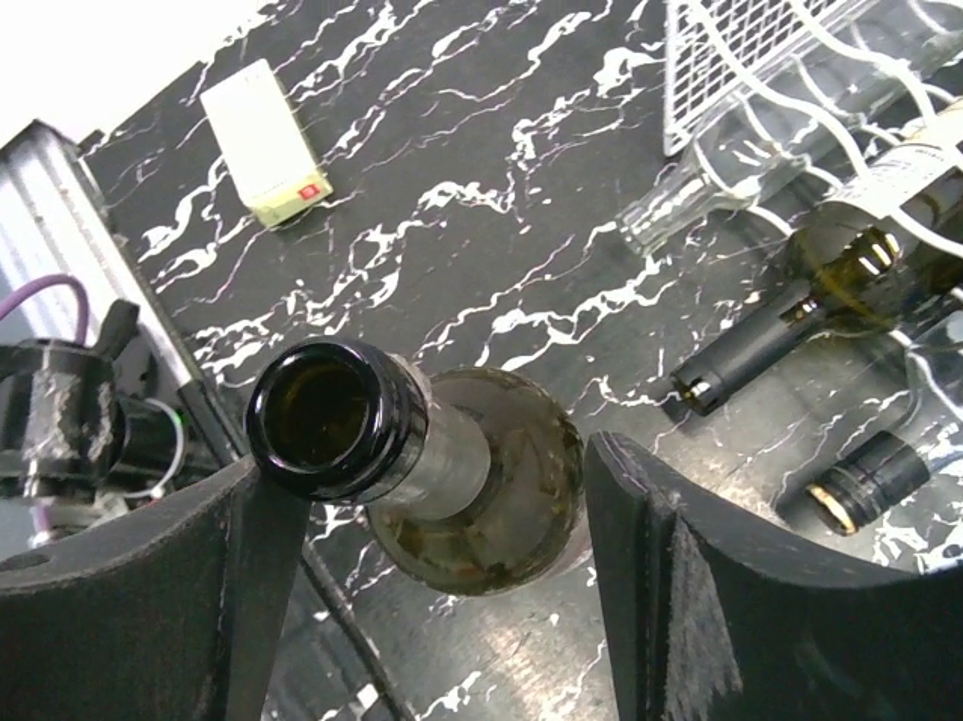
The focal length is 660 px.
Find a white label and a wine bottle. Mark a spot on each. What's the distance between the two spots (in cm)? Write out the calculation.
White label: at (913, 165), depth ~ 30.7 cm
Wine bottle: at (864, 272), depth ~ 31.3 cm
Offset in the image plane ~ 5.4 cm
Depth offset = 31.3 - 30.7 = 0.6 cm
Straight-line distance = sqrt(offset in the image plane**2 + depth offset**2) = sqrt(5.4**2 + 0.6**2) = 5.4 cm
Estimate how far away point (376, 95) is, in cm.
48.4
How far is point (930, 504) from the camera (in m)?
0.338
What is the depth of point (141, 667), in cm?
7.2
